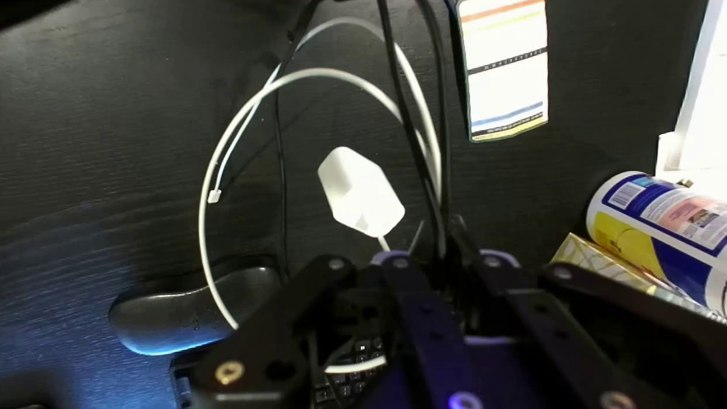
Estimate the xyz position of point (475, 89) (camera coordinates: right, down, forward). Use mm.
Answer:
(117, -121, 451)

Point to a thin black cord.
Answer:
(282,180)

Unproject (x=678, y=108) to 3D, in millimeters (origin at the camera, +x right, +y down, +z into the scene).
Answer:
(393, -120, 534)

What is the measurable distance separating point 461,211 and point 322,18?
0.261 m

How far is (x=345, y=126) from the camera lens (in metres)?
0.437

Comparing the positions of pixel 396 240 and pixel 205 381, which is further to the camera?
pixel 396 240

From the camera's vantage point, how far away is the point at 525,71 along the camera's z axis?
461 mm

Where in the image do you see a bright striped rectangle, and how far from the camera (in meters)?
(505,64), 0.451 meters

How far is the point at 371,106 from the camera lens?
1.432ft

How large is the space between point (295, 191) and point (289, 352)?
36.3 centimetres

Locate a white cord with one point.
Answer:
(313, 73)

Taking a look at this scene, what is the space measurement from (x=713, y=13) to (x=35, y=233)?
75.5 centimetres

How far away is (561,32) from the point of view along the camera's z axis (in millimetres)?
459

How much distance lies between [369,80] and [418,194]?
0.452 feet

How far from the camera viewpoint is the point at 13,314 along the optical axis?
0.419 m

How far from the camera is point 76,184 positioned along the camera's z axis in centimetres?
39.4

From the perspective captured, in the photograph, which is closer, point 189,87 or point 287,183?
point 189,87

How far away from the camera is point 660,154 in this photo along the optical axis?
0.550m

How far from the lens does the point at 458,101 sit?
1.502ft
